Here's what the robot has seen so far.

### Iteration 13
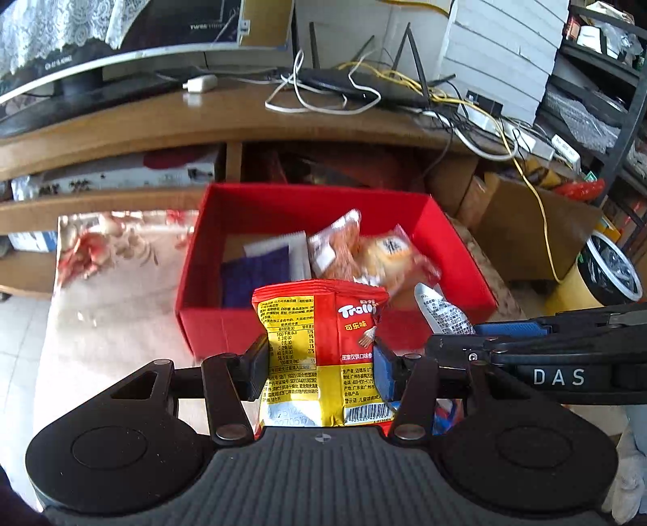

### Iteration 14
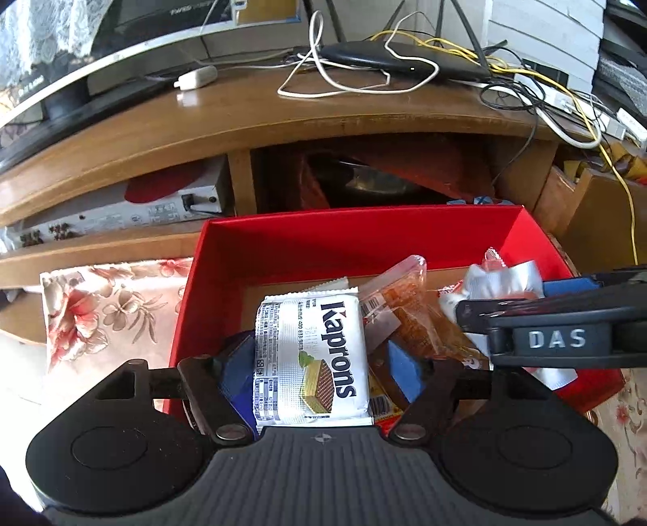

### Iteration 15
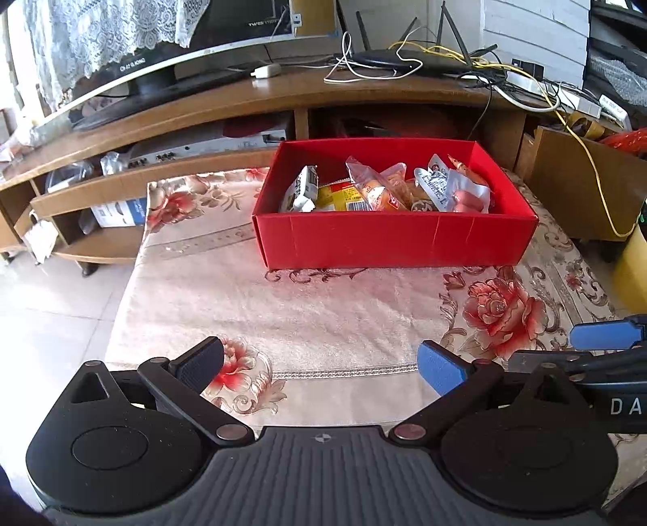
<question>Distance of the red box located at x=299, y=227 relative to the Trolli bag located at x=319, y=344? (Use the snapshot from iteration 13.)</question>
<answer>25.0 centimeters</answer>
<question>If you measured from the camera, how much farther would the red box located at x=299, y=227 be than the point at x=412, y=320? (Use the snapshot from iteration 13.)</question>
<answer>13.3 centimeters</answer>
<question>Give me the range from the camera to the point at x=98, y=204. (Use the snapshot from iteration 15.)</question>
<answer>47.3 centimeters</answer>
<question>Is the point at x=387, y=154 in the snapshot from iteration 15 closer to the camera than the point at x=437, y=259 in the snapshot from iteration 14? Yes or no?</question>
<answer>No</answer>
